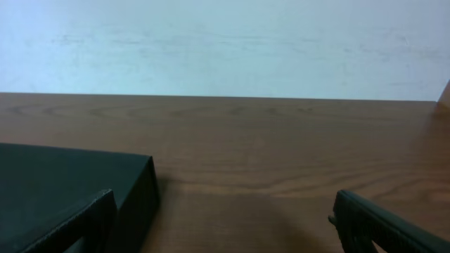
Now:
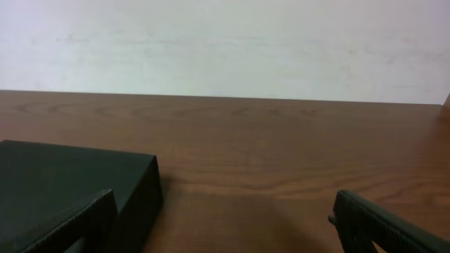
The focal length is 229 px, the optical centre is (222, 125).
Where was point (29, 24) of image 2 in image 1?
[23, 26]
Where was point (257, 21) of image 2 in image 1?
[253, 20]
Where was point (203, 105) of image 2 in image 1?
[200, 104]
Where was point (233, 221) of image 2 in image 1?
[231, 221]
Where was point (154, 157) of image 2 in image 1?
[150, 158]
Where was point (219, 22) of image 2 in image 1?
[215, 22]
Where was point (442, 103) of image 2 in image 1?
[437, 100]
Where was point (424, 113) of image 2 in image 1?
[420, 110]
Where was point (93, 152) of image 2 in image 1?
[90, 154]
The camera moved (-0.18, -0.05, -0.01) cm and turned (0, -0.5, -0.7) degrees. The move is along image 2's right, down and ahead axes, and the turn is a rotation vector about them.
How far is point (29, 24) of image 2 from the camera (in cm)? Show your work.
Match in image 1: (23, 26)
Lens distortion: small
Corrected for the turn = (23, 26) rotated by (0, 0.5, 0.7) degrees = (28, 24)
Parallax in x = 28 - 29 = -1 px, too small to triangulate
Depth by eye ≈ 53.3 cm
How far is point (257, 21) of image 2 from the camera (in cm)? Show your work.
Match in image 1: (253, 20)
Lens distortion: small
Corrected for the turn = (253, 20) rotated by (0, 0.5, 0.7) degrees = (256, 20)
Parallax in x = 256 - 257 = -1 px, too small to triangulate
Depth by eye ≈ 50.1 cm
